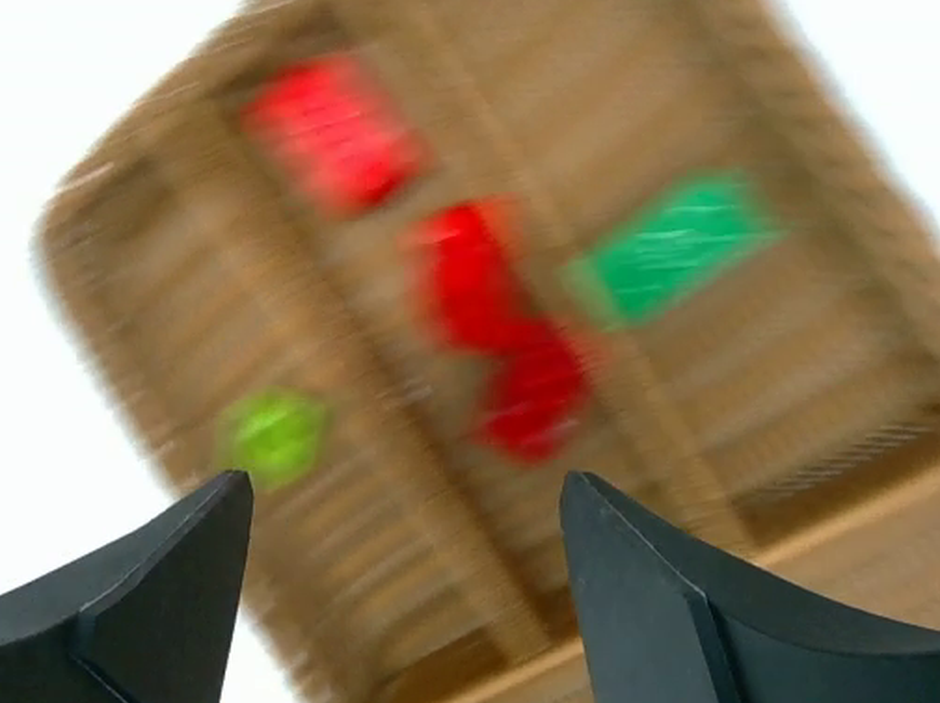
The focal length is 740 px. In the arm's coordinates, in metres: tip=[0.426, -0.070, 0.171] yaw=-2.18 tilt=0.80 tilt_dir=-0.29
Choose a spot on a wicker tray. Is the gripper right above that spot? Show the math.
Wicker tray: pixel (803, 411)
Going straight down, the gripper lands at: (528, 388)
Error right in the image ≈ 0.108 m
Error up in the image ≈ -0.009 m
Image right, in the arm's axes = (cos(yaw), sin(yaw)) = (cos(-2.18), sin(-2.18)) = (-0.572, -0.820)
Image up, in the arm's axes = (-sin(yaw), cos(yaw)) = (0.820, -0.572)
Move = error right × image right + error up × image up = 0.108 × (-0.572, -0.820) + (-0.009) × (0.820, -0.572) = (-0.069, -0.083) m
Target = tip + move = (0.426, -0.070) + (-0.069, -0.083) = (0.357, -0.153) m
Length of the move = √((-0.069)² + (-0.083)²) = 0.108 m
Lined up (within 0.02 m)? 0.108 ≥ 0.02, so no
